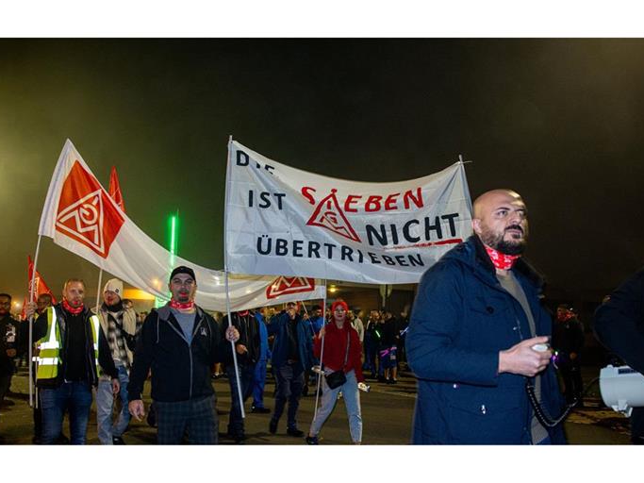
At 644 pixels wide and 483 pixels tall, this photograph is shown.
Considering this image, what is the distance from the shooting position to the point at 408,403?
14752 millimetres

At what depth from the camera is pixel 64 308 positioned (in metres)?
7.74

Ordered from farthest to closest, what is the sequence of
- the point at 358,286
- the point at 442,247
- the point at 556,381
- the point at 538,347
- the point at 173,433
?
1. the point at 358,286
2. the point at 442,247
3. the point at 173,433
4. the point at 556,381
5. the point at 538,347

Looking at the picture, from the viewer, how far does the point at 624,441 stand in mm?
9837

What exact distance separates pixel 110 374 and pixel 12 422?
5.04 m

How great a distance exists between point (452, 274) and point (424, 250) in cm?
511

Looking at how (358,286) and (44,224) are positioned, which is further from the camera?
(358,286)

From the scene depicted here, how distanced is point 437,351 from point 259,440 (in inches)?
285

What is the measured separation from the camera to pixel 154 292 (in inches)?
335

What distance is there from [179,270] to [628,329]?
13.0ft

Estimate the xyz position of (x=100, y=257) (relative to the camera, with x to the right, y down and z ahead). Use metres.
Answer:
(-2.75, 0.19, 8.65)

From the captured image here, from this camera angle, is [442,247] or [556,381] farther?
[442,247]

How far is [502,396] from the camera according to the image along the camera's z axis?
127 inches

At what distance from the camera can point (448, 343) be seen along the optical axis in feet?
10.5

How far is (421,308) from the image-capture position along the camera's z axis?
10.8 feet

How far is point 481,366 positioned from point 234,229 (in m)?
5.43

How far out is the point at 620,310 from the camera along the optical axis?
3.52 meters

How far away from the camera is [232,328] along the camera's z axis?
7113 mm

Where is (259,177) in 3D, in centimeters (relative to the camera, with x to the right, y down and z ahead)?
(-76, -77, 844)

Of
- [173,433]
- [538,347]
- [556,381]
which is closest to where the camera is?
[538,347]

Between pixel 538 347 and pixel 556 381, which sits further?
pixel 556 381

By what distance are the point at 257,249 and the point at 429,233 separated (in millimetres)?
2107

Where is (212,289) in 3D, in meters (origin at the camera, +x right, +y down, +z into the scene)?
(-1.58, 0.69, 10.04)
